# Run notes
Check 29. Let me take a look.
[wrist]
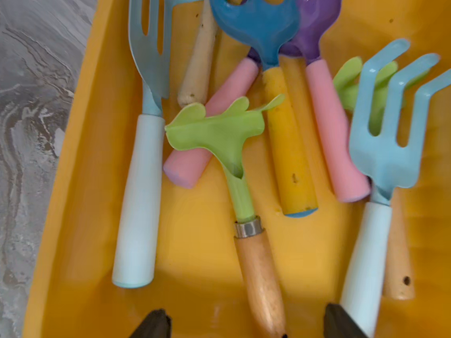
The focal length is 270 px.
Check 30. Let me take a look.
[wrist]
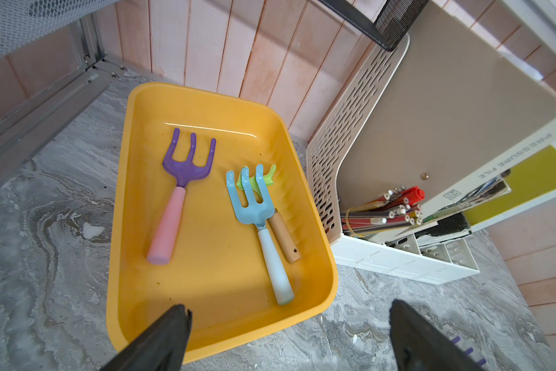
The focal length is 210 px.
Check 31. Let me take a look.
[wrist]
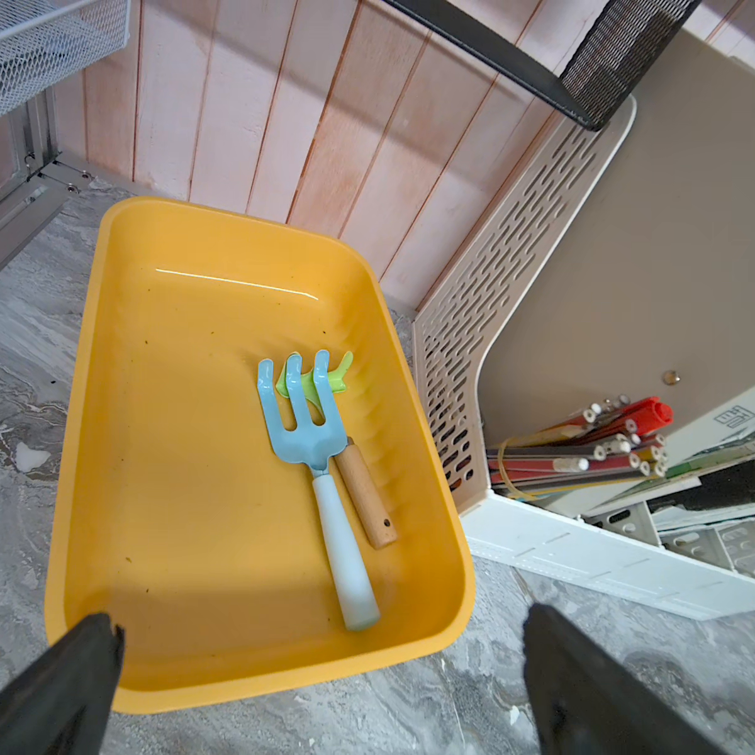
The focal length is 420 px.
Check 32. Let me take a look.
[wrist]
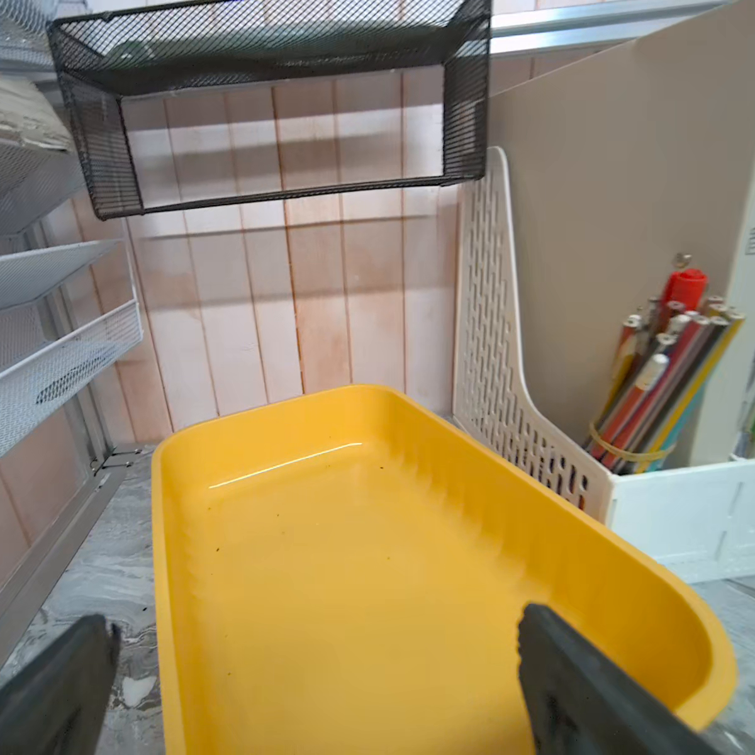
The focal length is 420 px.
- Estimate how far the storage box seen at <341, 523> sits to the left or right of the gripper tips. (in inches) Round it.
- 1 inch to the right.
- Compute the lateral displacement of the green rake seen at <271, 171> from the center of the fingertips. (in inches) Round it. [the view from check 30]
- 1 inch to the left to line up with the green rake seen at <271, 171>.
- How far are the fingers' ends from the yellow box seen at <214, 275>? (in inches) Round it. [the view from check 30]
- About 9 inches from the yellow box seen at <214, 275>.
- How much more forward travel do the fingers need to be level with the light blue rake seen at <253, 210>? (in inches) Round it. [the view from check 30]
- The light blue rake seen at <253, 210> is 9 inches ahead.
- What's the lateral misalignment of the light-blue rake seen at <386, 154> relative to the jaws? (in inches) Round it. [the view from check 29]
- Roughly 4 inches to the right for the light-blue rake seen at <386, 154>.
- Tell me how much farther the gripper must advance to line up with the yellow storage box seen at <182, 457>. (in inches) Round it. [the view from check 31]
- About 8 inches along the axis.
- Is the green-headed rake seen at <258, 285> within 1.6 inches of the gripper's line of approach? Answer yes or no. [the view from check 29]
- no
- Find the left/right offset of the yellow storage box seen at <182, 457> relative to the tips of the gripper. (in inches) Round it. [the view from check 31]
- For the yellow storage box seen at <182, 457>: 4 inches to the left.
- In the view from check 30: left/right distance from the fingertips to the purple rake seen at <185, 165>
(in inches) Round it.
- It's 6 inches to the left.
